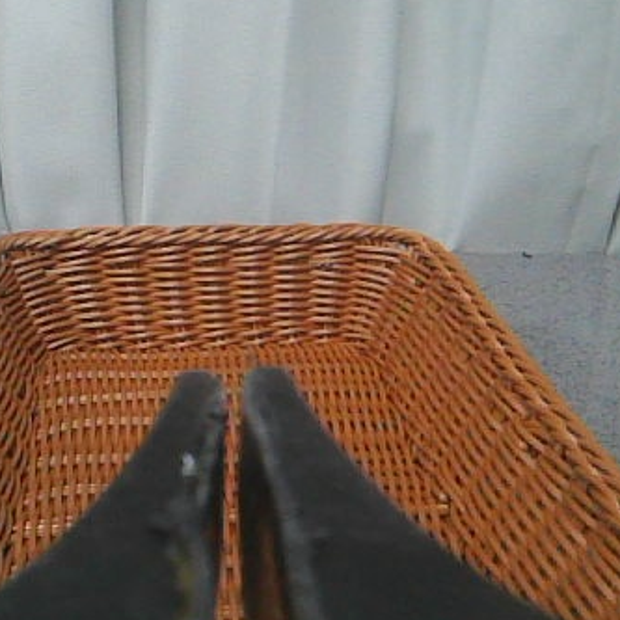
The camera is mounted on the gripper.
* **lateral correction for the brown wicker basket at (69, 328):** left
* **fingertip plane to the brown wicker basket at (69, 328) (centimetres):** 33.1
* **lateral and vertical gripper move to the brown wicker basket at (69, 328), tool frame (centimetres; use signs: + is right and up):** (-7.9, -14.9)
